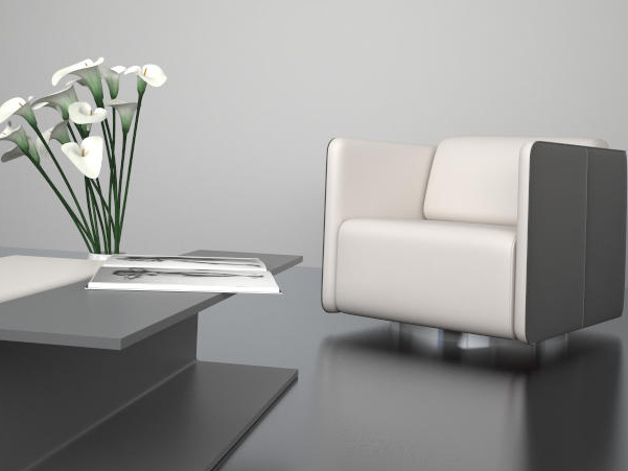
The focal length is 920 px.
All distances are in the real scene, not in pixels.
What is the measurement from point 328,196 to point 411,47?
2.03m

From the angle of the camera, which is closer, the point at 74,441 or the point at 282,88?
the point at 74,441

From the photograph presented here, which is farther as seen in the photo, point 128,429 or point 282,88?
point 282,88

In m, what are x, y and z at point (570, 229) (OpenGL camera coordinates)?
(0.82, 0.02, -3.00)

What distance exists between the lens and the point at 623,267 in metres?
3.43

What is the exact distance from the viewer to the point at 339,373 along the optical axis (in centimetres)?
254

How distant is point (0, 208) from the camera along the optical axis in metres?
5.54

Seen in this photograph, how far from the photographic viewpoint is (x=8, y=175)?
5510mm

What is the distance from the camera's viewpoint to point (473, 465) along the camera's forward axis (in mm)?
1817

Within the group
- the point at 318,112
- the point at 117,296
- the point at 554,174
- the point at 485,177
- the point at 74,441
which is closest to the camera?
the point at 117,296

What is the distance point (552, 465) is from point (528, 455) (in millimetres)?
62

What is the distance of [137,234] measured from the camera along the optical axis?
17.6 ft

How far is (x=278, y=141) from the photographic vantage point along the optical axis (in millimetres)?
5141

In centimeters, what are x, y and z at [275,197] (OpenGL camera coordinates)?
(-22, 21, -516)

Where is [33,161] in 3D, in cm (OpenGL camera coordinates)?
(-69, 18, -224)

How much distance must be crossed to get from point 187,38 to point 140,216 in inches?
42.2

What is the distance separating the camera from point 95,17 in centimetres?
533

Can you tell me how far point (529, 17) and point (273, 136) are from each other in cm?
154

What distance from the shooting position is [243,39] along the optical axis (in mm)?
5146

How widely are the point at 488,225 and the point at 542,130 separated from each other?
180cm

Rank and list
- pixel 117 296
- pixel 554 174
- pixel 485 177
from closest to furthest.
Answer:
pixel 117 296 → pixel 554 174 → pixel 485 177

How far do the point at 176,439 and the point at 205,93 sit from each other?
3605mm

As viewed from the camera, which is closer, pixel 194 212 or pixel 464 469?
pixel 464 469
